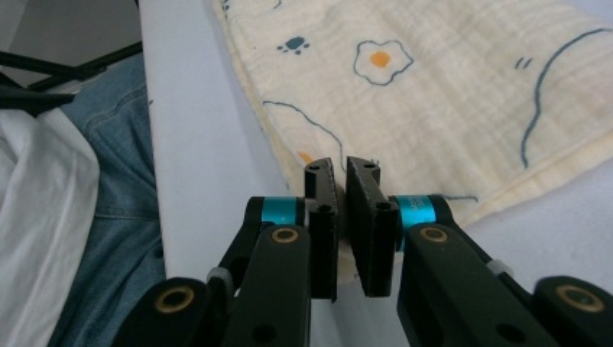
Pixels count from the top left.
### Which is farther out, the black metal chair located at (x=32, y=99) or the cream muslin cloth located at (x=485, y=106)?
The black metal chair is the more distant one.

